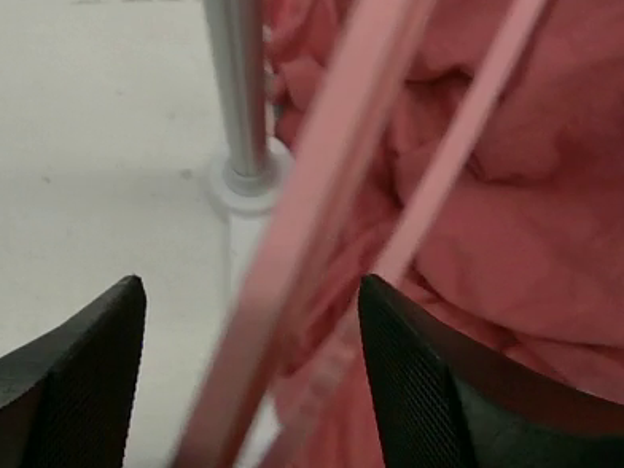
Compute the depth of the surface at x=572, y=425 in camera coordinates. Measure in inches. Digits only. 2.9
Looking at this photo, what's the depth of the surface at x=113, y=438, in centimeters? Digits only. 11.9
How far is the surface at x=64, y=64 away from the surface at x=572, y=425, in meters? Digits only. 0.453
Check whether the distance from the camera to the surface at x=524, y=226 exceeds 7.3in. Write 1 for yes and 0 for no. 1
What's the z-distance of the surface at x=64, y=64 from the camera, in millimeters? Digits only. 446
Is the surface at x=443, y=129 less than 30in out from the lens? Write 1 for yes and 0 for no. 1
